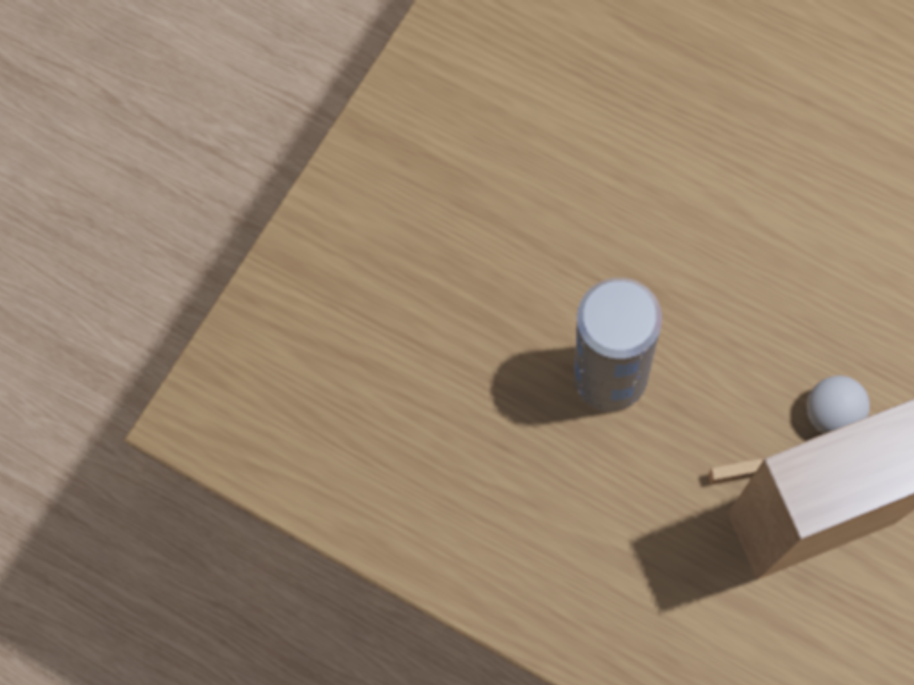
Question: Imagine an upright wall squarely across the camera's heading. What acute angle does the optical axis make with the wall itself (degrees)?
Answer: Approximately 19 deg.

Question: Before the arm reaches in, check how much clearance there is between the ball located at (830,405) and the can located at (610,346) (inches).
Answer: Approximately 4.4 inches.

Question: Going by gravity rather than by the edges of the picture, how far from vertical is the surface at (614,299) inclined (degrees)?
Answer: Approximately 90 deg.

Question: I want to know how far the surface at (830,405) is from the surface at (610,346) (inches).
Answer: Approximately 7.1 inches.

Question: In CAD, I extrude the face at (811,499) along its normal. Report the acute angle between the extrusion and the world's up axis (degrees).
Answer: Approximately 0 deg.

